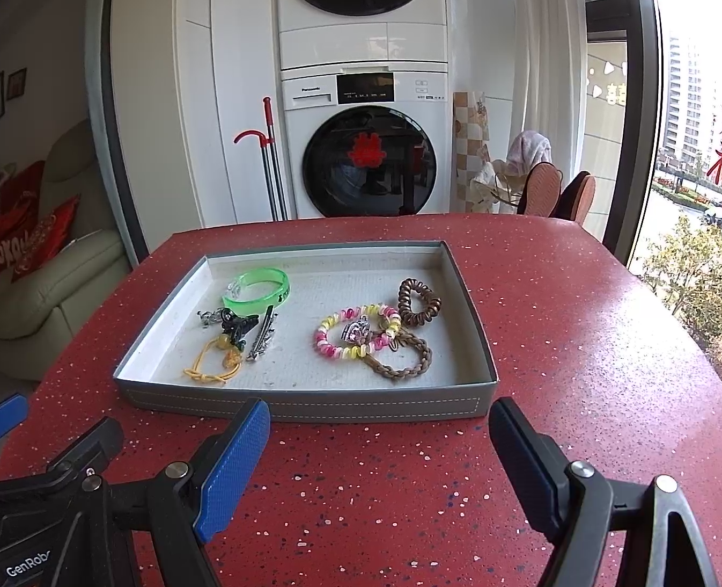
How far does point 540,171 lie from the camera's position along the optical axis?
2.408ft

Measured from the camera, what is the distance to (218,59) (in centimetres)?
93.2

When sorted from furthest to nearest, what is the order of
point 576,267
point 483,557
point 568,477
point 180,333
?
1. point 576,267
2. point 180,333
3. point 483,557
4. point 568,477

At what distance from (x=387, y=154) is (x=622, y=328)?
3.425 ft

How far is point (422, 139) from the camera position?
1.108 metres

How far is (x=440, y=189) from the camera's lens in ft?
4.014

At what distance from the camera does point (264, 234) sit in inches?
20.06

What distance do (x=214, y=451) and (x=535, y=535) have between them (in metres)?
0.175

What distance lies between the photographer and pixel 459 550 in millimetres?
132

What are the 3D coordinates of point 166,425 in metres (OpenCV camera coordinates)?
(-0.156, 0.100, 0.213)

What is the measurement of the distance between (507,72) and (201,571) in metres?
1.562

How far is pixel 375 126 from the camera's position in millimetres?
1081

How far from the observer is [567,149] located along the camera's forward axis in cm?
86.6

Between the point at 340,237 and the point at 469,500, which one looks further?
the point at 340,237

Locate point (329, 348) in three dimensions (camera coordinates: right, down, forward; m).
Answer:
(-0.026, 0.043, 0.260)

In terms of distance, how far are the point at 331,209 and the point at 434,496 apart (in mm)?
1206

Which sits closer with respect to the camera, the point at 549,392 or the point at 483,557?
the point at 483,557
